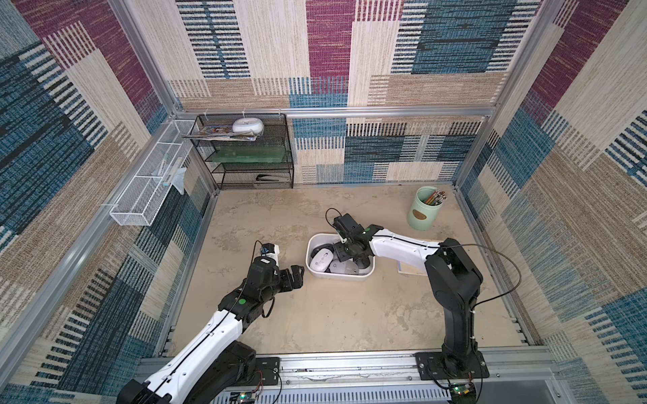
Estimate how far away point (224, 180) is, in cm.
114.4
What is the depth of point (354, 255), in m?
0.838
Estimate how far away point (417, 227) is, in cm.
105.8
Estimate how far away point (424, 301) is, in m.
0.884
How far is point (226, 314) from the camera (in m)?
0.539
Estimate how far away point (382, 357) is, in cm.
78.6
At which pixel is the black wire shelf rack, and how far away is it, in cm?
(233, 168), 117.1 cm
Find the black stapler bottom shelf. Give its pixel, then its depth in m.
(269, 178), 1.105 m
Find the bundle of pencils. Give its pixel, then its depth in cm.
(437, 197), 93.9 cm
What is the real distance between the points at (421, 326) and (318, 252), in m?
0.415
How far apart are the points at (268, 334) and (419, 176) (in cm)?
95.2
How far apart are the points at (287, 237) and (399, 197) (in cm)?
54.8
